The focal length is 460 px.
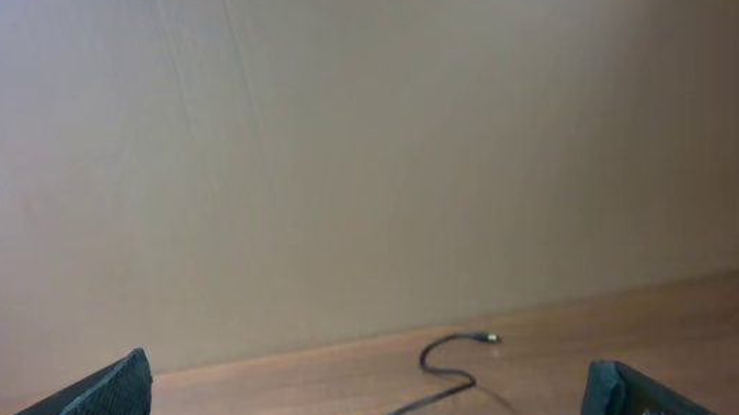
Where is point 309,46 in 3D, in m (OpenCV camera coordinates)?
(-0.078, -0.214, 0.611)

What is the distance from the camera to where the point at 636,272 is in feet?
2.202

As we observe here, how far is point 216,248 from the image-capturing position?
0.714m

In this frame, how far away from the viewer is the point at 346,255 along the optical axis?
27.56 inches

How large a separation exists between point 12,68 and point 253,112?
0.348 metres

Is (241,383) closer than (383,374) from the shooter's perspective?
No

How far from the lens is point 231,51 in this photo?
2.036 ft

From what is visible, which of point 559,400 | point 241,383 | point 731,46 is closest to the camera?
point 559,400

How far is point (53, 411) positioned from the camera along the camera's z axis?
6.8cm

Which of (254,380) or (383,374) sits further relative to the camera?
(254,380)

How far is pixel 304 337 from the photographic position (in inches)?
29.40

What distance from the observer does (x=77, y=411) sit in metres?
0.072

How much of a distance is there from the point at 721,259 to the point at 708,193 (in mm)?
106

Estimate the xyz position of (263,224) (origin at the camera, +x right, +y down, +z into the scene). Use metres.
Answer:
(-0.160, 0.026, 0.696)

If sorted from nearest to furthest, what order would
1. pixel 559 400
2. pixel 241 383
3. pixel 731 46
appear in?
1. pixel 559 400
2. pixel 731 46
3. pixel 241 383

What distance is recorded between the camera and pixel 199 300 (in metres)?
0.743

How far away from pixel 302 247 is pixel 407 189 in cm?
18.3

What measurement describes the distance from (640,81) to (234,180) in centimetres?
57.2

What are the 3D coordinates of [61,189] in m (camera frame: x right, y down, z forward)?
(-0.470, -0.028, 0.702)

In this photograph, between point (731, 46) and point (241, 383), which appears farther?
point (241, 383)

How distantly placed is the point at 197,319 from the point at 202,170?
0.252m

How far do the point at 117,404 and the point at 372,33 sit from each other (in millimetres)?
583

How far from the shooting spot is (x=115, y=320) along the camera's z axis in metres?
0.766
